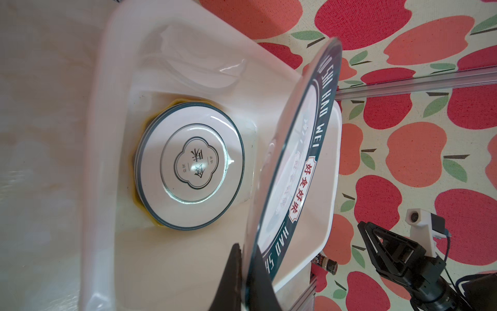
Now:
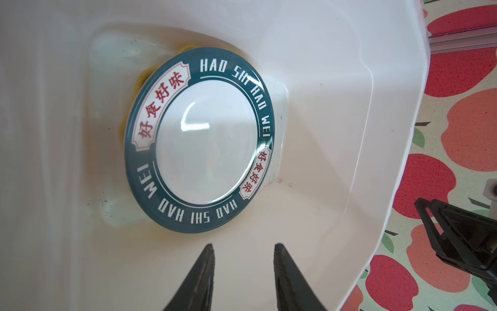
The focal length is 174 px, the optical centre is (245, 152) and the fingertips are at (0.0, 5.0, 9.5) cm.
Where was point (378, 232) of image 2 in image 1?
[323, 232]
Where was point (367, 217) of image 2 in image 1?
[316, 221]
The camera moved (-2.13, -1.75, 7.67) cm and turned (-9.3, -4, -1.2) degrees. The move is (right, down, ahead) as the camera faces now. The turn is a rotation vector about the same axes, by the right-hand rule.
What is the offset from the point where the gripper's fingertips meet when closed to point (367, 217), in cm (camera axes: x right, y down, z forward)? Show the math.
In image 1: (316, 221)
Lens distortion: small
Corrected for the turn = (316, 221) rotated by (9.3, 4, 1.2) degrees = (325, 193)
Disparity in x = 325 - 367 = -42 px
Pixels from centre = 325 - 245 = 80 px
Depth = (focal length * move right - pixels from centre * move ahead) / disparity = (174 * (-2.13) - 80 * 7.67) / (-42) = (-370.62 - 613.6) / (-42) = -984.22 / (-42) = 23.4 cm
Right of the camera ≈ 16.4 cm
Down from the camera ≈ 8.2 cm
From the fingertips = (right, down, depth) - fingertips = (16.4, 8.2, 23.4) - (0.0, 5.0, 9.5) = (16.4, 3.2, 13.9) cm
Between the fingers? no
